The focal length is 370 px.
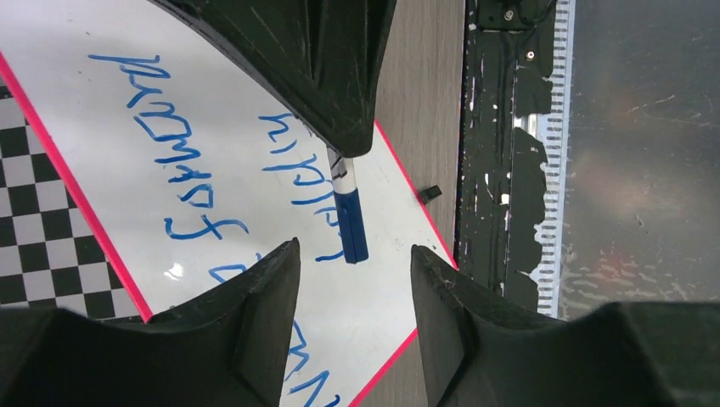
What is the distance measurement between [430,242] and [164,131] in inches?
11.36

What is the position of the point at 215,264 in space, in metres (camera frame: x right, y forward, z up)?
(-0.104, 0.262, -0.042)

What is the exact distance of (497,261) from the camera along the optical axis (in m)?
0.458

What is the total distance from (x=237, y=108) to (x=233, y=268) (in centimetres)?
13.9

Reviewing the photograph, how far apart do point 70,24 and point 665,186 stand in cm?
61.8

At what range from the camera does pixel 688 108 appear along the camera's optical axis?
443 mm

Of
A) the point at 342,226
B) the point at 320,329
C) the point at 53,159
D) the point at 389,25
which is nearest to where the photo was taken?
the point at 389,25

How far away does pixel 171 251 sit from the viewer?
247 millimetres

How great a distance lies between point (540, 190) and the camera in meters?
0.451

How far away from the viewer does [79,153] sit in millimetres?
231

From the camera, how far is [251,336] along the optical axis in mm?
83

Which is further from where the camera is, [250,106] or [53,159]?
[250,106]

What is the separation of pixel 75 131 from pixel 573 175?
0.496 meters

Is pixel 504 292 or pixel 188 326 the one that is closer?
pixel 188 326

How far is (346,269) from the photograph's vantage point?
1.099 feet

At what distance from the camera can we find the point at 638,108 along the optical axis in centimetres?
44.5

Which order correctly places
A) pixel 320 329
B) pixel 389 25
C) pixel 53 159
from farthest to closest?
pixel 320 329 > pixel 53 159 > pixel 389 25

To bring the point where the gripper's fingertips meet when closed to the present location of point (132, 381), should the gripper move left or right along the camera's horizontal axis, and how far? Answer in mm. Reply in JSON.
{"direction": "left", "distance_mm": 26}

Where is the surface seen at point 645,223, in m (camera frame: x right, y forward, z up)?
(0.354, 0.449, -0.022)

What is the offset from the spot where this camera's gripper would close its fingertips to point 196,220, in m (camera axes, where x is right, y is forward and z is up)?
(-0.115, 0.114, 0.007)

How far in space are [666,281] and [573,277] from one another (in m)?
0.115

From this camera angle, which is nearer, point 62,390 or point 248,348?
point 62,390

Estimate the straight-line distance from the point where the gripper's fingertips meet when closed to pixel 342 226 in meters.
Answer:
0.020

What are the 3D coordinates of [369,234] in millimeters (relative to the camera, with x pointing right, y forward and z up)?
(10, 366, -28)

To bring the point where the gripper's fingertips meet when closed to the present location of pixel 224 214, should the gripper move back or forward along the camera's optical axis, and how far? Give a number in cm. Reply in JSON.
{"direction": "forward", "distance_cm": 12.9}

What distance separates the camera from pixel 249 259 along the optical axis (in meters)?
0.279

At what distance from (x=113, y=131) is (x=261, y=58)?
20.1cm
